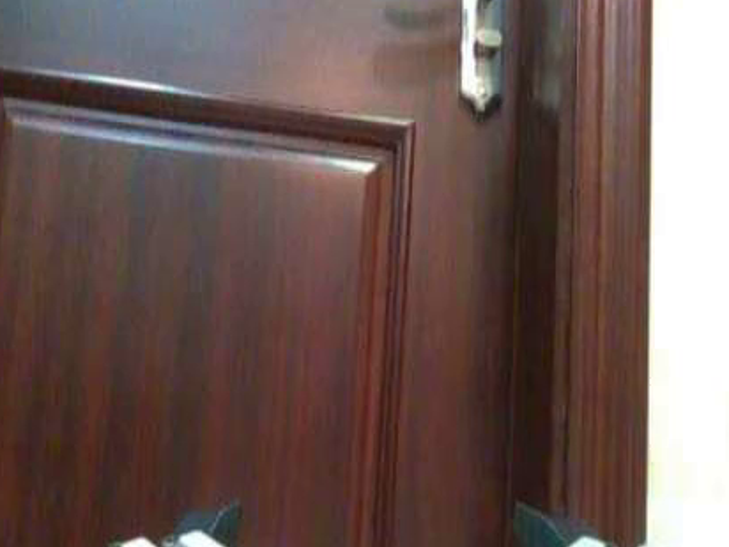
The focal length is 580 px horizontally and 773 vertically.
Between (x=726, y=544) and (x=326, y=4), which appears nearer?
(x=726, y=544)

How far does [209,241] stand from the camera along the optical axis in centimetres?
58.1

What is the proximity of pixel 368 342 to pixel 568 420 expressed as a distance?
201mm

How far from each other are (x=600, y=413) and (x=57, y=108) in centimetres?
56.0

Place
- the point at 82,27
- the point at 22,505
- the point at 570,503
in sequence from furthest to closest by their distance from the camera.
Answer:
the point at 82,27
the point at 22,505
the point at 570,503

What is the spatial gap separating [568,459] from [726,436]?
0.530 ft

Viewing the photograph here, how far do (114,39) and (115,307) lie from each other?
0.683ft

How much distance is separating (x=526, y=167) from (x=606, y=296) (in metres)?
0.151

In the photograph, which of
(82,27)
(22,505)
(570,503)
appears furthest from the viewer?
(82,27)

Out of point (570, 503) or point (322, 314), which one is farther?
point (322, 314)

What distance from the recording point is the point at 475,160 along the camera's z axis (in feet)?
2.058

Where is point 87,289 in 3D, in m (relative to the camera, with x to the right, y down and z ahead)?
(-0.274, 0.012, 0.559)

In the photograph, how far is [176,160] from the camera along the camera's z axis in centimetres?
58.9

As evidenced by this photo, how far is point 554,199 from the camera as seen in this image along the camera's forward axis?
1.782 feet

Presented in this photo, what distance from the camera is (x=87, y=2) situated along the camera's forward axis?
0.598 meters

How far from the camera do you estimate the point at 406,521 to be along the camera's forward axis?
22.11 inches

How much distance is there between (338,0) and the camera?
0.632 meters

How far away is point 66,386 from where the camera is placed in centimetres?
54.3

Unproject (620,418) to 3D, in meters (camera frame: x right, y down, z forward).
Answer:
(0.214, 0.092, 0.481)

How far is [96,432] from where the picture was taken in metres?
0.541

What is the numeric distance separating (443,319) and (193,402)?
260 millimetres

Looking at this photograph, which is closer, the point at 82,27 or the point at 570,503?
the point at 570,503

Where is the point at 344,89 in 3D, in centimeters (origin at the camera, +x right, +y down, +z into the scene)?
(-2.2, -14.5, 61.8)
